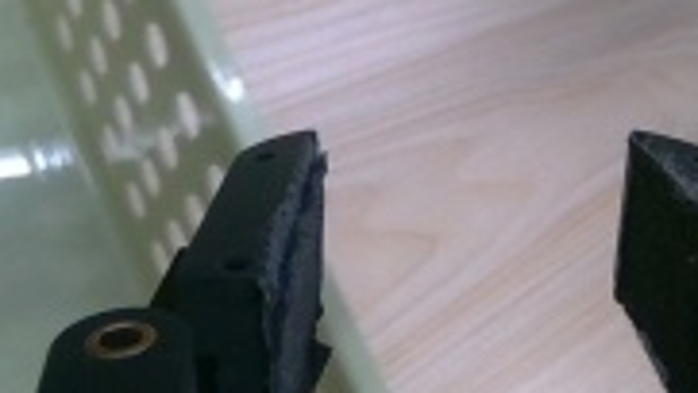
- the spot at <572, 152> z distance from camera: 27.8 cm.
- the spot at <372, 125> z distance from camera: 25.2 cm.
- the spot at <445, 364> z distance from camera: 23.5 cm.
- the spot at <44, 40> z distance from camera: 21.8 cm.
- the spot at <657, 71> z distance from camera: 30.6 cm.
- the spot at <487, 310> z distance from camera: 24.5 cm.
